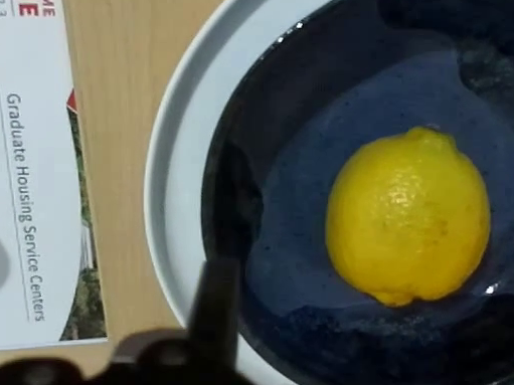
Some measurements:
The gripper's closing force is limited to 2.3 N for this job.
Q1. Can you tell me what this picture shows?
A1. A yellow lemon sits in a shiny dark blue dish with a white plate beneath it, next to a printed paper on a light wooden surface.

Q2. How wide does the hand have to open to take the round yellow lemon at (407, 216)? Reply in plain English.
A2. The round yellow lemon at (407, 216): about 0.068 m.

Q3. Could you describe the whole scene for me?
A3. The camera looks down at a light wooden surface holding a white plate with a glossy dark blue dish on it, and a lemon rests inside the dish. To the left is a printed paper that mentions Graduate Housing Service Centers. A blurry dark part, probably of the gripper, shows at the bottom edge.

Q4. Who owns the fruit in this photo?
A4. The photo can't tell me that.

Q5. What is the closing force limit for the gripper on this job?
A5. 2.3 N

